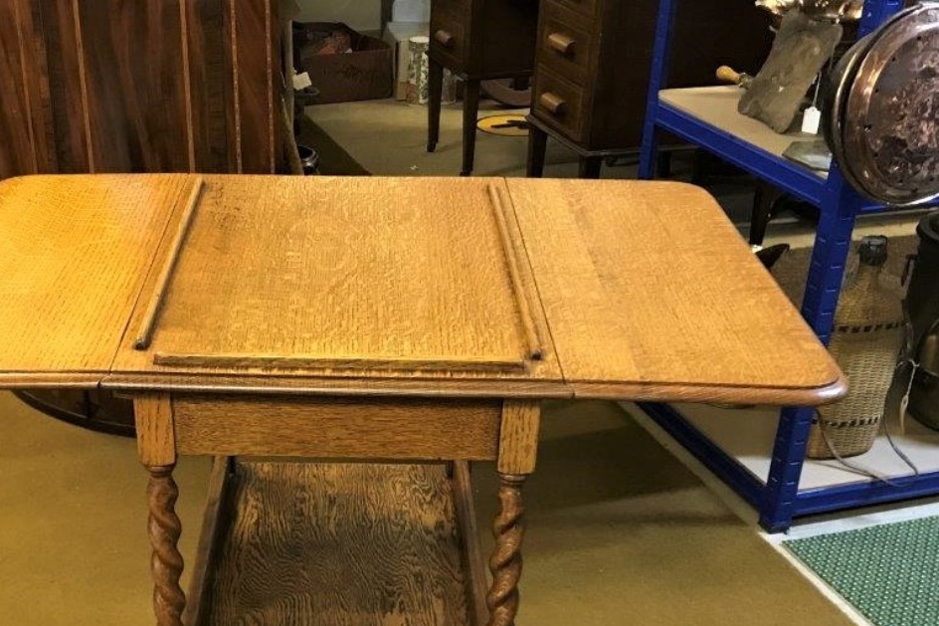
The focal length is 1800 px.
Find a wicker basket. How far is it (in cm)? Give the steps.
Location: (861, 360)
Opposite edges: (843, 455), (884, 242)
Apparent size = √((884 - 843)² + (455 - 242)²) = 217 px
Actual size ≈ 33.1 cm
Depth = focal length × actual size / apparent size = 1800 × 33.1 / 217 = 274.6 cm
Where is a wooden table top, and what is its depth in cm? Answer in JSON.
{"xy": [349, 294], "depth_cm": 187.8}
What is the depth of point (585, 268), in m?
1.949
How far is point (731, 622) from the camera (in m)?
2.527
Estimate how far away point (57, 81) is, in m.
2.770
